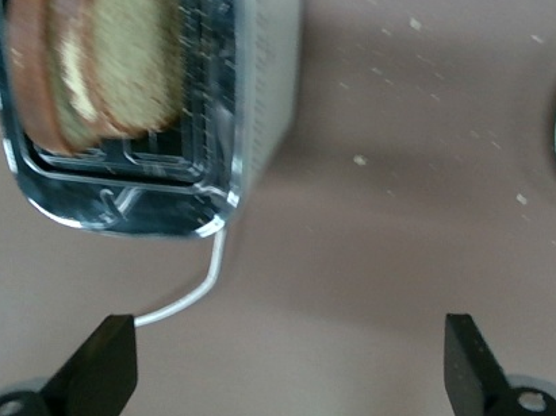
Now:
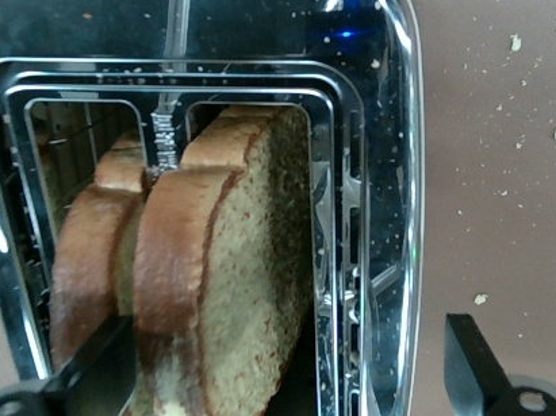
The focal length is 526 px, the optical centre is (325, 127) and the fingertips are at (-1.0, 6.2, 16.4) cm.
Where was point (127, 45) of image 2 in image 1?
out of view
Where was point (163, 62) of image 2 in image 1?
out of view
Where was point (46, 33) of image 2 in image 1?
out of view
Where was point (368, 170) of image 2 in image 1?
out of view
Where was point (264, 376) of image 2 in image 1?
[144, 105]
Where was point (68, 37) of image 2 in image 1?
out of view
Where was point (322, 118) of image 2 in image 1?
out of view
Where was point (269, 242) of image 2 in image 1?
[156, 19]
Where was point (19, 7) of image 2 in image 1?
out of view
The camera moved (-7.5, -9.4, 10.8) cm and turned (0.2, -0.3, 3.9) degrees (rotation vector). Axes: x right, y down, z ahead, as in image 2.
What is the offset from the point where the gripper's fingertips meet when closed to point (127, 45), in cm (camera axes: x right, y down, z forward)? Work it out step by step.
In image 1: out of view, so can't triangulate
Estimated depth ≈ 14.5 cm
Right of the camera = (x - centre x) * depth / focal length = (127 - 325) * 14.5 / 526 = -5.5 cm
Down from the camera = (y - centre y) * depth / focal length = (45 - 127) * 14.5 / 526 = -2.3 cm
From the fingertips = (right, down, depth) - fingertips = (-5.5, -2.3, 14.5) - (-1.0, 6.2, 16.4) = (-4.5, -8.5, -1.9) cm
Is that point where the fingertips would close? no
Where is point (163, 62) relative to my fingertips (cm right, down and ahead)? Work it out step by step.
In image 1: out of view, so can't triangulate
Estimated depth ≈ 14.6 cm
Right of the camera = (x - centre x) * depth / focal length = (163 - 325) * 14.6 / 526 = -4.5 cm
Down from the camera = (y - centre y) * depth / focal length = (62 - 127) * 14.6 / 526 = -1.8 cm
From the fingertips = (right, down, depth) - fingertips = (-4.5, -1.8, 14.6) - (-1.0, 6.2, 16.4) = (-3.5, -8.0, -1.8) cm
Is that point where the fingertips would close? no
